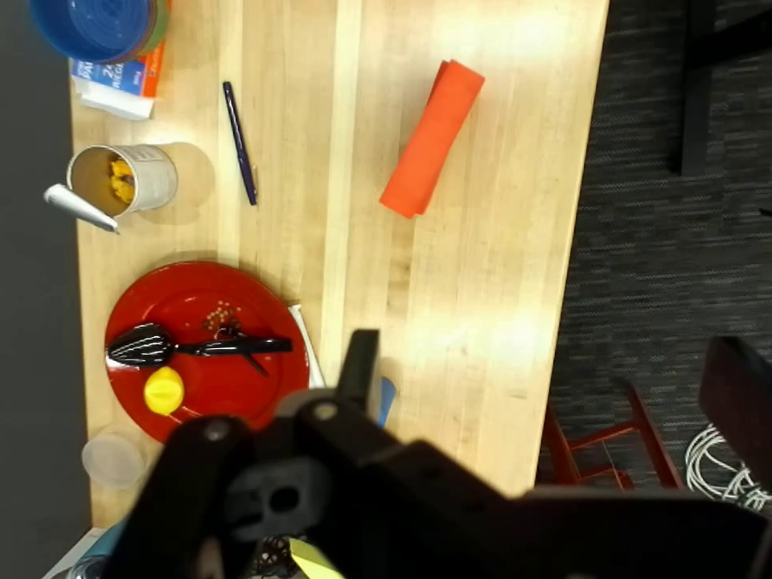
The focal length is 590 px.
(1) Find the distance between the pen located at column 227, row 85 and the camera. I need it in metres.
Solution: Roughly 0.667 m.
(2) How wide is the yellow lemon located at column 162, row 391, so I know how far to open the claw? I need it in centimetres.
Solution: Roughly 5.3 cm.
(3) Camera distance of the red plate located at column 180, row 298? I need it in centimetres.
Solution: Roughly 72.3 cm.
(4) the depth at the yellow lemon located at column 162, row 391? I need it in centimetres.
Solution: Roughly 71.7 cm.
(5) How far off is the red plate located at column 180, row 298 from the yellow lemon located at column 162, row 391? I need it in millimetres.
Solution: Roughly 114 mm.
